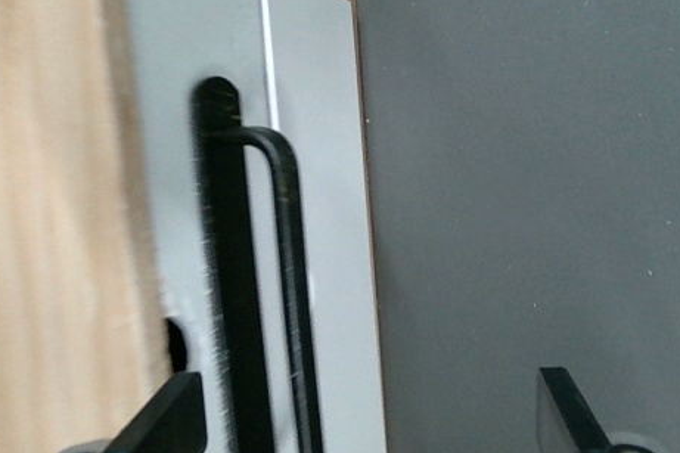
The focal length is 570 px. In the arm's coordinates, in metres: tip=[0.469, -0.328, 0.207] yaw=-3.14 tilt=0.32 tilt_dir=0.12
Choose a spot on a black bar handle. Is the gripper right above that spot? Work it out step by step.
Black bar handle: at (298, 317)
Spot straight below the gripper: (498, 245)
Offset right in the picture ≈ -0.054 m
Offset up in the picture ≈ 0.003 m
Picture right, in the arm's axes = (cos(yaw), sin(yaw)) = (cos(-3.14), sin(-3.14)) = (-1.000, -0.002)
Picture up, in the arm's axes = (-sin(yaw), cos(yaw)) = (0.002, -1.000)
Move = offset right × picture right + offset up × picture up = -0.054 × (-1.000, -0.002) + 0.003 × (0.002, -1.000) = (0.054, -0.003) m
Goal = tip + move = (0.469, -0.328) + (0.054, -0.003) = (0.523, -0.331) m
Length of the move = √(0.054² + (-0.003)²) = 0.054 m
Lined up (within 0.02 m)? 0.054 ≥ 0.02, so no
